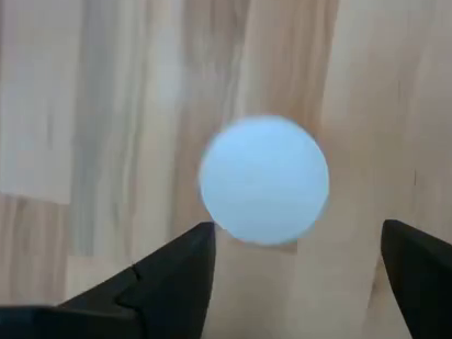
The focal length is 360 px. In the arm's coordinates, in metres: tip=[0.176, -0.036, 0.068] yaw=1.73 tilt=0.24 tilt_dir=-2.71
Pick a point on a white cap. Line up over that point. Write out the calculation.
White cap: pixel (262, 180)
Spot straight below the gripper: (297, 224)
Gap right in the image: about -0.013 m
Gap up in the image: about 0.016 m
Image right, in the arm's axes = (cos(yaw), sin(yaw)) = (cos(1.73), sin(1.73)) = (-0.159, 0.987)
Image up, in the arm's axes = (-sin(yaw), cos(yaw)) = (-0.987, -0.159)
Move = gap right * image right + gap up * image up = -0.013 * (-0.159, 0.987) + 0.016 * (-0.987, -0.159) = (-0.014, -0.015) m
Target = tip + move = (0.176, -0.036) + (-0.014, -0.015) = (0.162, -0.051) m
Distance to move = sqrt((-0.014)^2 + (-0.015)^2) = 0.021 m
Lined up before the move (within 0.02 m)? 0.021 >= 0.02, so no
